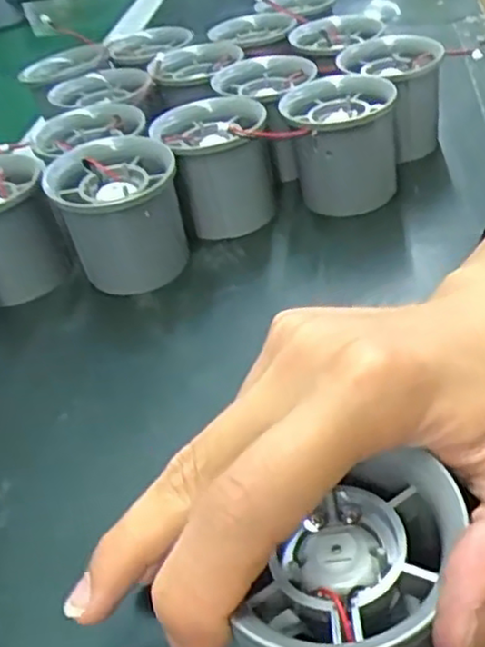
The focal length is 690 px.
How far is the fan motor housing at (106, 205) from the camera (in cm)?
30.9
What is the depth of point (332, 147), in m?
0.318
